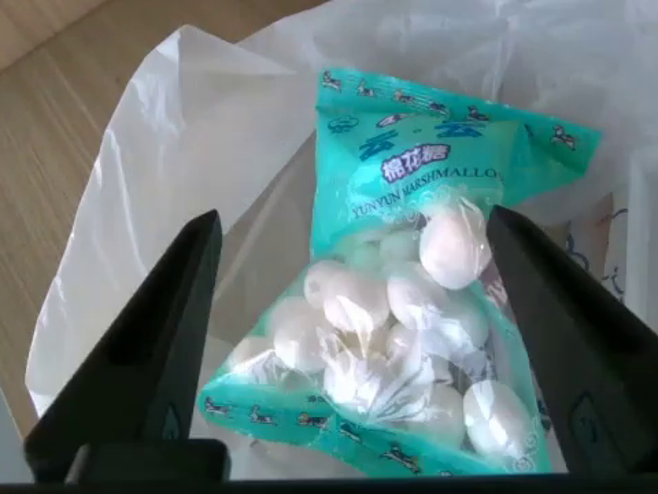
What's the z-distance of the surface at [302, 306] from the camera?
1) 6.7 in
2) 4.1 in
1
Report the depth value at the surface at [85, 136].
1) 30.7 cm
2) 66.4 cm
1
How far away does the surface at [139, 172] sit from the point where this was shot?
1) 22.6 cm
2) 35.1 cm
1
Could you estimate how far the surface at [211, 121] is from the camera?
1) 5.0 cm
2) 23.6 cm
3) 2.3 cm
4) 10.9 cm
2
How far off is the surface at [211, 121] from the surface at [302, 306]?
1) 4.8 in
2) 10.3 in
1
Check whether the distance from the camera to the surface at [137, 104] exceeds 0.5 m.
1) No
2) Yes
1
